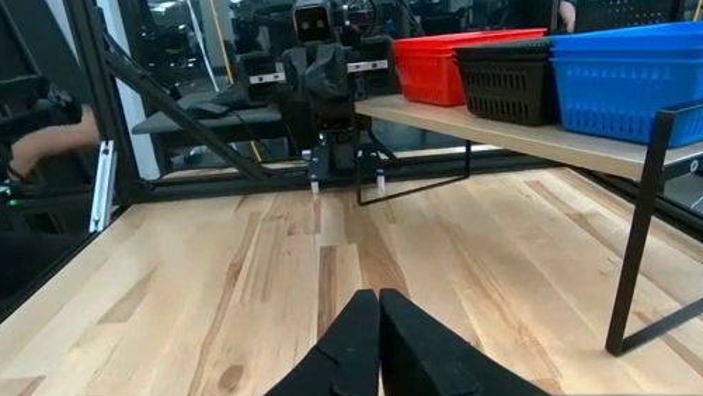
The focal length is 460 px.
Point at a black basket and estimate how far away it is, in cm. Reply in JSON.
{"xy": [504, 68], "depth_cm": 39.2}
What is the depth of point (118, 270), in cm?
53.5
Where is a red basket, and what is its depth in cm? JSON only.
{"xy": [423, 54], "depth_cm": 52.1}
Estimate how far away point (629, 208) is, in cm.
58.0
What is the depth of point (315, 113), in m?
0.71
